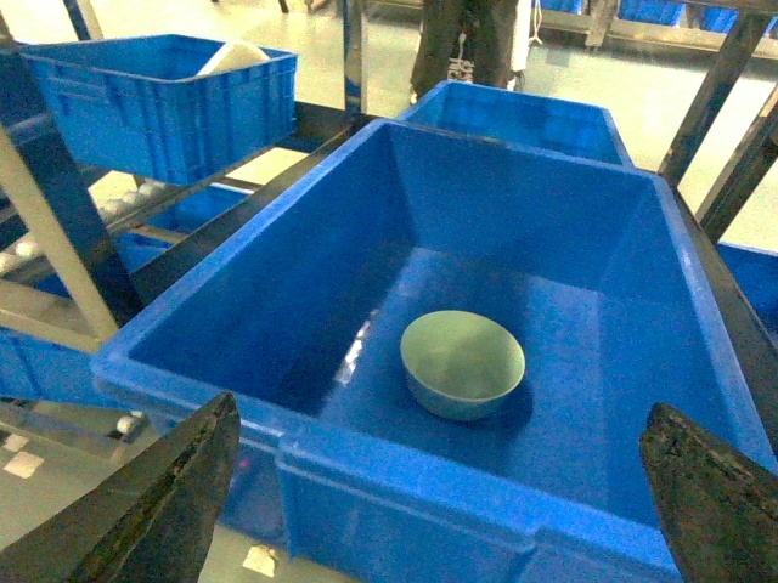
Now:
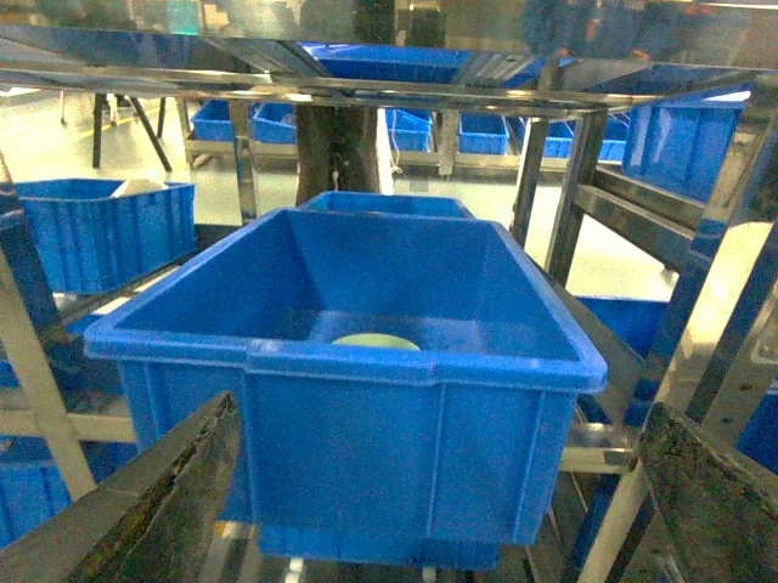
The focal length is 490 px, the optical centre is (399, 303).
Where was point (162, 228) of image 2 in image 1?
[257, 110]
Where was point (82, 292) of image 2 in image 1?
[168, 183]
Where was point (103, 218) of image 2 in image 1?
[190, 101]
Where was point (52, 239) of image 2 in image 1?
[139, 123]
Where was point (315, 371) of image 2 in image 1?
[367, 492]
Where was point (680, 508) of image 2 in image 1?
on the gripper
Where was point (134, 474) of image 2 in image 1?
on the gripper
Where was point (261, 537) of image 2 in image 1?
hidden
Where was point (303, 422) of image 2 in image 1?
[350, 514]
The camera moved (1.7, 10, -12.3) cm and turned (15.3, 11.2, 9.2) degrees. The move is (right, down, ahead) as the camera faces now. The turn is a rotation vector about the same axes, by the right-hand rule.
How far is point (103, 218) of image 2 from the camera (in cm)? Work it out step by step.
Same point in image 1: (190, 101)
Lens distortion: small
With the camera's turn undone = (190, 101) rotated by (-15.3, -11.2, -9.2) degrees = (62, 272)
Parallax in y = 272 - 218 = 54 px
Pixels from centre = 272 - 303 = -31 px
Depth = (focal length · move down - pixels from centre · move ahead) / parallax = (490 · 10 - (-31) · (-12.3)) / 54 = (4900 - 381.3) / 54 = 4518.7 / 54 = 83.7 cm
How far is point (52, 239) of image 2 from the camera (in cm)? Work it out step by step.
Same point in image 1: (139, 123)
Lens distortion: small
With the camera's turn undone = (139, 123) rotated by (-15.3, -11.2, -9.2) degrees = (1, 301)
Parallax in y = 301 - 239 = 62 px
Pixels from centre = 301 - 303 = -2 px
Depth = (focal length · move down - pixels from centre · move ahead) / parallax = (490 · 10 - (-2) · (-12.3)) / 62 = (4900 - 24.6) / 62 = 4875.4 / 62 = 78.6 cm
